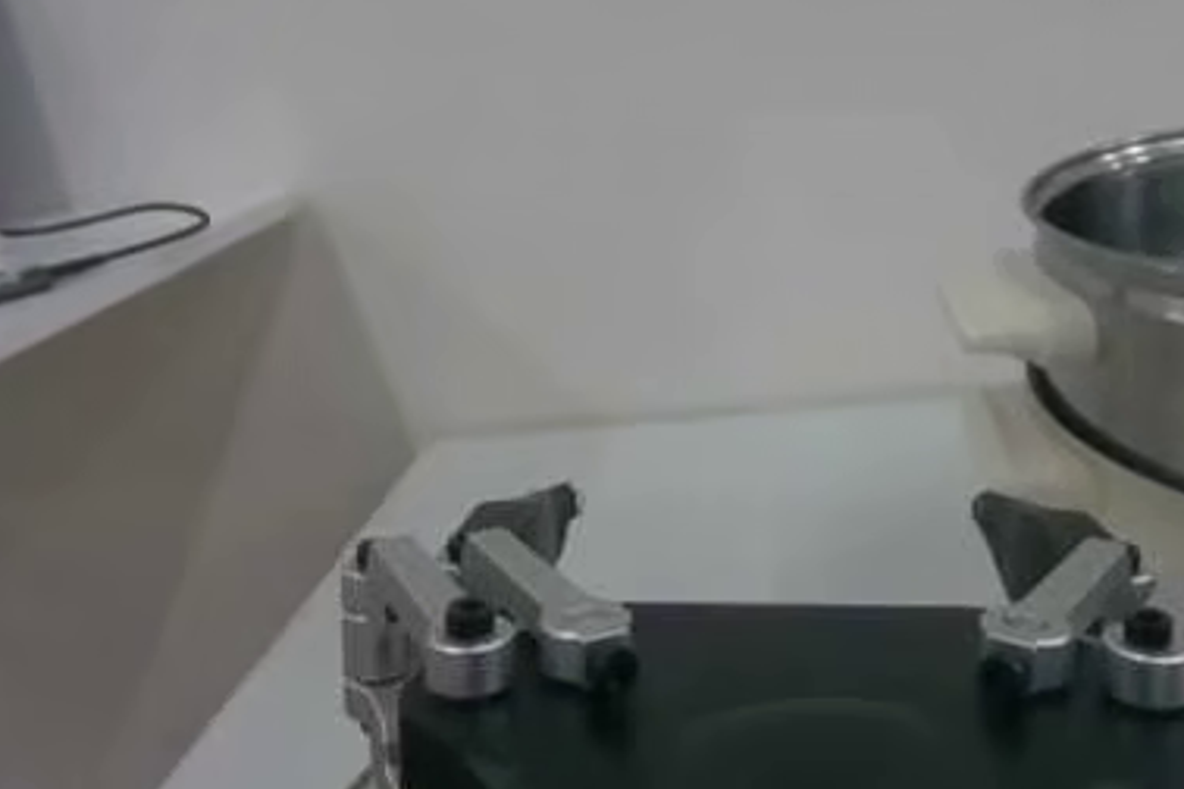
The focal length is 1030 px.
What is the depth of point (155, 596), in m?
0.873
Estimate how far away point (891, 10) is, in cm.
70.5
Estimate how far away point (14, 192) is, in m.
0.793
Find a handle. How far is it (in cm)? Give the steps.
Pixel: (1019, 317)
Opposite edges: (944, 306), (1088, 306)
Size in pixels = 1088 - 944 = 144 px
Actual size: about 5.3 cm
Distance from the camera = focal length * actual size / size in pixels = 1030 * 5.3 / 144 = 37.9 cm
